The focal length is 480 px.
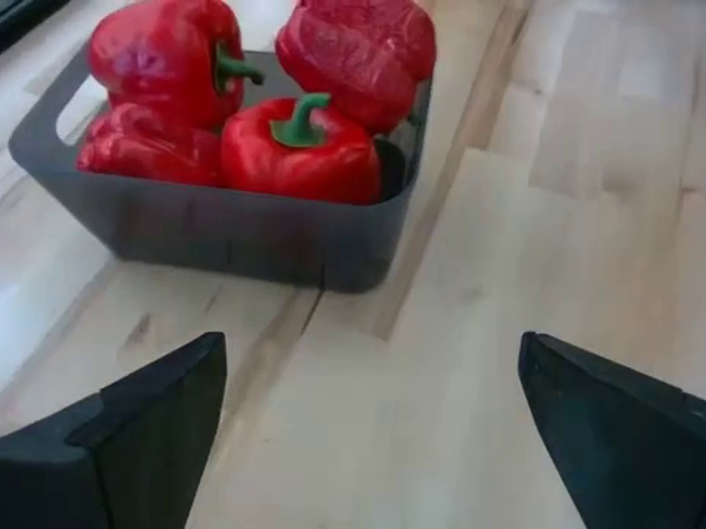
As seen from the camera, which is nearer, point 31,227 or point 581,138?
point 31,227

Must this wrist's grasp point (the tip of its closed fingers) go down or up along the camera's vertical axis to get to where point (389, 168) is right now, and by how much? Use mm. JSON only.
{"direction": "up", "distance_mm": 69}

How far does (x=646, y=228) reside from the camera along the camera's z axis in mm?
293

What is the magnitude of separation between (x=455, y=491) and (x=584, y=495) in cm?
13.9

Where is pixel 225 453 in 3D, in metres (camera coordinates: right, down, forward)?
(-0.060, 0.089, 0.220)

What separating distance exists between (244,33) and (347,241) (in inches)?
11.36

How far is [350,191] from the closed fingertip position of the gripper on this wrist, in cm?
12.7

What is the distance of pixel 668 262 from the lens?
27.9 cm

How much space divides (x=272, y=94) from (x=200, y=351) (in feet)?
0.726

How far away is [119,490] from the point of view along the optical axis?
0.062 m

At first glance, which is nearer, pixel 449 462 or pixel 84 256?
pixel 449 462

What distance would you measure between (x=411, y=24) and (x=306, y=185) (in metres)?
0.093

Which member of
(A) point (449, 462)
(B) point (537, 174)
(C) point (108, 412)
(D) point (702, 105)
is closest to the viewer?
(C) point (108, 412)

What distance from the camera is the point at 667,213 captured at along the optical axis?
0.299m

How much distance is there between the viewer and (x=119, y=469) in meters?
0.062

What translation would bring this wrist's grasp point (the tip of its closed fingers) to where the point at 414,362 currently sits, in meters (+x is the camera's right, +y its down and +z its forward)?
(0.026, 0.030, 0.135)

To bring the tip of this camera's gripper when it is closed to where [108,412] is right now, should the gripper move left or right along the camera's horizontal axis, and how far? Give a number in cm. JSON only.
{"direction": "left", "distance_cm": 4.0}

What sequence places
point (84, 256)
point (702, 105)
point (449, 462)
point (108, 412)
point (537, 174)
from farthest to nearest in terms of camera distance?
point (702, 105)
point (537, 174)
point (84, 256)
point (449, 462)
point (108, 412)

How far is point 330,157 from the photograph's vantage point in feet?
0.711

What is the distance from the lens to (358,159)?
22.3 centimetres

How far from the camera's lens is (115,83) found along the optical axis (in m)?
0.244

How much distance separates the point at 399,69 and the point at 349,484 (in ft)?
0.627

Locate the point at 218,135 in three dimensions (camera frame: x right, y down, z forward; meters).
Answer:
(-0.075, -0.071, 0.261)

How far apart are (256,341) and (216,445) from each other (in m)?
0.055

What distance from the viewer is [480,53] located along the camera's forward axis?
391 millimetres

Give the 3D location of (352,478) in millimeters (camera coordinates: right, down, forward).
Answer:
(-1, 97, 214)

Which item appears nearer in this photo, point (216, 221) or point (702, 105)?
point (216, 221)
